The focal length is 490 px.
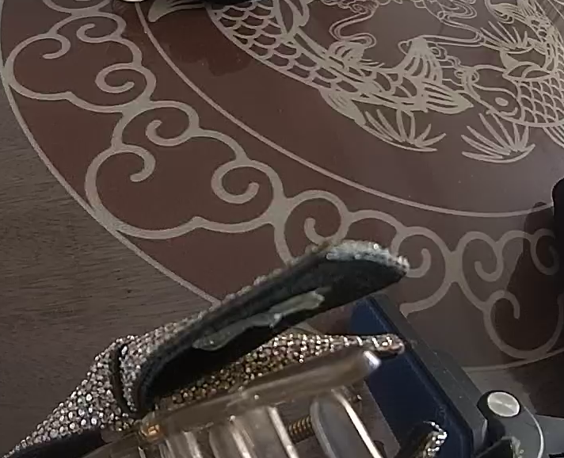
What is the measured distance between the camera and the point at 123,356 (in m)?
0.085

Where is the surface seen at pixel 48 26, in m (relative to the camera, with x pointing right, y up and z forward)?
(-0.085, 0.076, 0.157)

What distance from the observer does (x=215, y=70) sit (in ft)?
0.536

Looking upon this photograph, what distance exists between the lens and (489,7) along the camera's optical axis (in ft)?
0.773

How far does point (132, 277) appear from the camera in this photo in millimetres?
122

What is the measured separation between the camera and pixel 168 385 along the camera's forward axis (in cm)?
7.9

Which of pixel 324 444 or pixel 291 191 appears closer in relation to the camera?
pixel 324 444

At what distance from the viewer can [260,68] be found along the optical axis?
6.65 inches

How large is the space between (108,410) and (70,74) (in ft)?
0.386

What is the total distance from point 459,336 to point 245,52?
12.2 cm

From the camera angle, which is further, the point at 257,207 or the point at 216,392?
the point at 257,207

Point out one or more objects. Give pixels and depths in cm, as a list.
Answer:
- rhinestone bow [234, 434]: 7.2 cm

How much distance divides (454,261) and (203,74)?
10.4cm

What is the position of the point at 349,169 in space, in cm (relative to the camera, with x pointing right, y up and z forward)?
(2.2, 1.8, 15.6)

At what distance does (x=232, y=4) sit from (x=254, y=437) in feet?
0.524

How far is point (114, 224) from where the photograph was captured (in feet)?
0.418

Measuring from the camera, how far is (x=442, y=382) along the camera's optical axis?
0.091 m

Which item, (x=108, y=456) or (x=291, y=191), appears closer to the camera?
(x=108, y=456)
